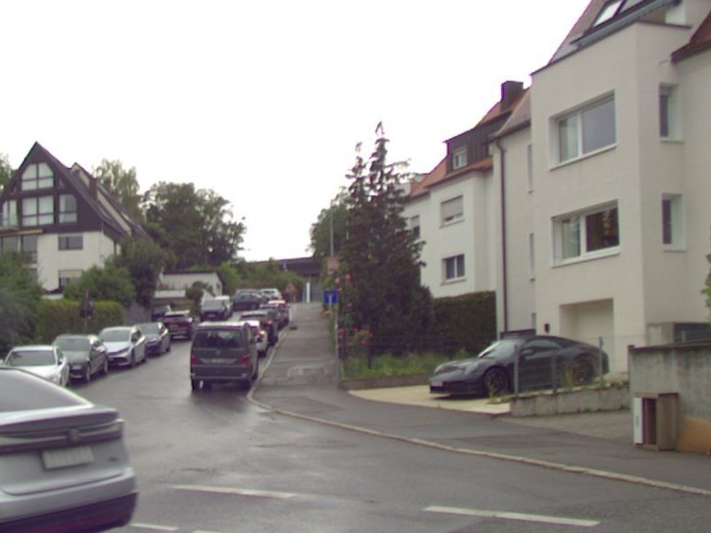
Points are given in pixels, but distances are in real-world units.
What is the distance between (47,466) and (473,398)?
18659mm

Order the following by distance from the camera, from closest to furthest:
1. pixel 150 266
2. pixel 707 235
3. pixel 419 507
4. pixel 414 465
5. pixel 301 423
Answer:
pixel 419 507 < pixel 414 465 < pixel 301 423 < pixel 707 235 < pixel 150 266

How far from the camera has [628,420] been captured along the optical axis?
17754 mm

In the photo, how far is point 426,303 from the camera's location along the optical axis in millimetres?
32436

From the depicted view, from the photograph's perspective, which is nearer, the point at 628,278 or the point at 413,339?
the point at 628,278

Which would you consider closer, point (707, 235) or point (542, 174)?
point (707, 235)

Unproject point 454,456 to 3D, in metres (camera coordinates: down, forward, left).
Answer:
(2.56, 12.91, -1.33)

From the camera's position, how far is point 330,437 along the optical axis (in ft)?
53.0

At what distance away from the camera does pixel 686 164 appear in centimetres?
2785

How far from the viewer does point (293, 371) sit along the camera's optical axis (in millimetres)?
33078

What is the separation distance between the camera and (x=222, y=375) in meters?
26.8

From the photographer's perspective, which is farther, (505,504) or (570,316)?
(570,316)

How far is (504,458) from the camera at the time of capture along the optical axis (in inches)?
500

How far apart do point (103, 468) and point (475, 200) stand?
4219 cm

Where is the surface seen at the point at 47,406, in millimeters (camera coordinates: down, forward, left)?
(773, 4979, 1756)

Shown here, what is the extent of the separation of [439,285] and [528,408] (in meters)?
29.8

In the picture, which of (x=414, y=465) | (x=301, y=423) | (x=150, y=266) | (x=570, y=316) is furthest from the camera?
(x=150, y=266)

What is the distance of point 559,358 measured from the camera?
20.9m

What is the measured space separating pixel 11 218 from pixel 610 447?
6158 cm

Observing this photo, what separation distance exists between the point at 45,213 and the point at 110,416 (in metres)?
65.9

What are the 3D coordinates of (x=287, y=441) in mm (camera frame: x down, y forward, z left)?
(2886, 15391, 1141)

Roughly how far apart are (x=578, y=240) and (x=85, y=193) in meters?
53.0

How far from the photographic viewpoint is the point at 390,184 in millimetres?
33581
